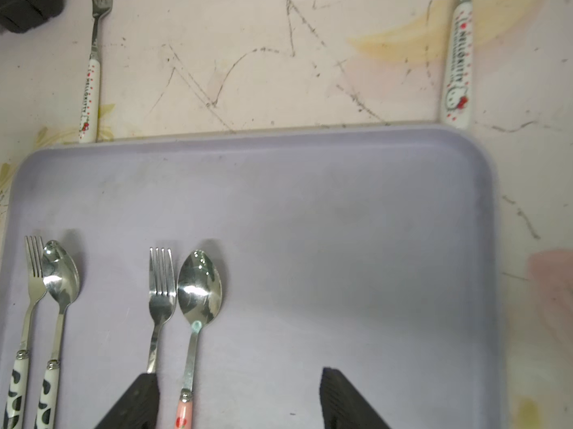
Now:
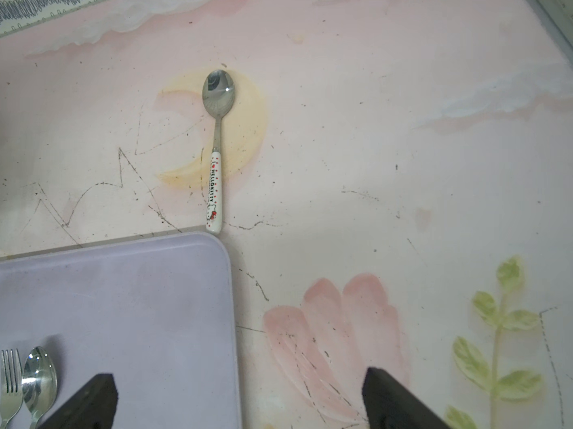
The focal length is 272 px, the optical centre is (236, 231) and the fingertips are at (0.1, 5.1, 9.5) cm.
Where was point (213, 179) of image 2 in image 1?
[463, 46]
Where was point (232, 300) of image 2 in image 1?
[488, 229]
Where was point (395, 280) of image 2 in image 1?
out of view
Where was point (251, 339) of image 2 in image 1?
[505, 286]
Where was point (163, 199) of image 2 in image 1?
[361, 77]
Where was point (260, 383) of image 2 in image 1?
[514, 345]
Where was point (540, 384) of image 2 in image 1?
out of view
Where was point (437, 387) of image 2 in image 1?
out of view
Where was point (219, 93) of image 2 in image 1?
out of view
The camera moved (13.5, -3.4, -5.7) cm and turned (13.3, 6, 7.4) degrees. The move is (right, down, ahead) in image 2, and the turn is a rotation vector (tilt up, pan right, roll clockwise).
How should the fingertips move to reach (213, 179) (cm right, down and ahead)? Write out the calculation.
Same point in image 1: (463, 46)
Lens distortion: small
Without the rotation = (463, 46) rotated by (-13.3, -6, -7.4) degrees = (379, 116)
Disparity in x = 379 - 213 = 166 px
Pixels from centre = 379 - 236 = 143 px
Depth = (focal length * move right - pixels from centre * move ahead) / disparity = (272 * 13.5 - 143 * (-5.7)) / 166 = (3672 - (-815.1)) / 166 = 4487.1 / 166 = 27.0 cm
Right of the camera ~ -2.2 cm
Down from the camera ~ -4.8 cm
Offset = (right, down, depth) - fingertips = (-2.2, -4.8, 27.0) - (0.1, 5.1, 9.5) = (-2.3, -9.9, 17.5) cm
Would closing now pinch that exact spot? no
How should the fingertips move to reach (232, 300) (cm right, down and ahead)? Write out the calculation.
Same point in image 1: (488, 229)
Lens distortion: small
Without the rotation = (488, 229) rotated by (-13.3, -6, -7.4) degrees = (444, 262)
Disparity in x = 444 - 232 = 212 px
Pixels from centre = 444 - 236 = 208 px
Depth = (focal length * move right - pixels from centre * move ahead) / disparity = (272 * 13.5 - 208 * (-5.7)) / 212 = (3672 - (-1185.6)) / 212 = 4857.6 / 212 = 22.9 cm
Right of the camera ~ -0.3 cm
Down from the camera ~ 5.4 cm
Offset = (right, down, depth) - fingertips = (-0.3, 5.4, 22.9) - (0.1, 5.1, 9.5) = (-0.4, 0.3, 13.4) cm
Would closing now pinch that exact spot? no
